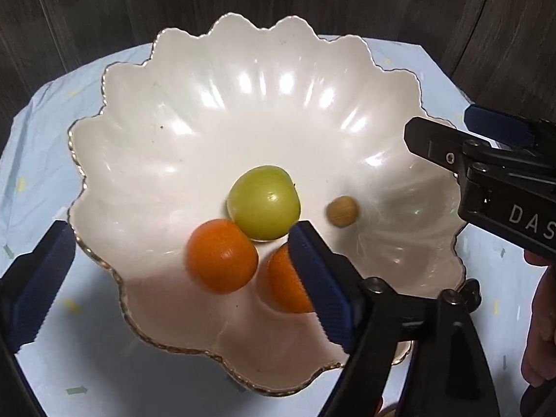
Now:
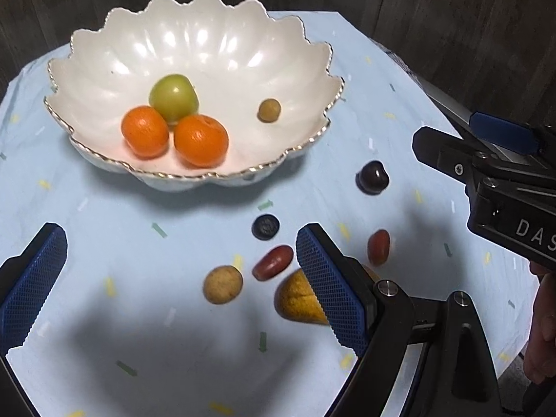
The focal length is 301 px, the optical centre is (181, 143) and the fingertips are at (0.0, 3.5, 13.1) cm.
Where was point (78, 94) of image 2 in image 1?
[115, 174]
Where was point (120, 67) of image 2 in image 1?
[172, 119]
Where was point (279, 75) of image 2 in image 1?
[382, 150]
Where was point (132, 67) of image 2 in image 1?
[189, 120]
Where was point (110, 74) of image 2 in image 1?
[159, 131]
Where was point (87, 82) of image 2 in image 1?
[127, 149]
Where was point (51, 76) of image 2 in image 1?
[75, 154]
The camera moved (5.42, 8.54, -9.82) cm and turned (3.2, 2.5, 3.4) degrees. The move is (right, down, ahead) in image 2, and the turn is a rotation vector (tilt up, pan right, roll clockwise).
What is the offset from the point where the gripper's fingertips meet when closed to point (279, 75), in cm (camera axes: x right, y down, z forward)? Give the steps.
Same point in image 1: (382, 150)
Lens distortion: too large to triangulate
Depth: about 32.3 cm
Right of the camera: about 11.1 cm
Down from the camera: about -7.6 cm
From the fingertips = (right, down, depth) - fingertips = (11.1, -7.6, 32.3) - (0.0, 3.5, 13.1) = (11.1, -11.1, 19.2) cm
Between the fingers? no
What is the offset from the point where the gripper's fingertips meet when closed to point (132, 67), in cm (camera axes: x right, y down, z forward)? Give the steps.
Same point in image 1: (189, 120)
Lens distortion: small
Corrected for the turn = (189, 120) rotated by (-3.2, -2.5, -3.4) degrees = (175, 137)
Shift in y = 137 - 67 = 70 px
Pixels from centre = 137 - 143 = -6 px
Depth = (focal length * move down - pixels from centre * move ahead) / shift = (301 * 8.54 - (-6) * (-9.82)) / 70 = (2570.54 - 58.92) / 70 = 2511.62 / 70 = 35.9 cm
Right of the camera: about -6.1 cm
Down from the camera: about -9.4 cm
From the fingertips = (right, down, depth) - fingertips = (-6.1, -9.4, 35.9) - (0.0, 3.5, 13.1) = (-6.1, -12.9, 22.8) cm
Between the fingers? no
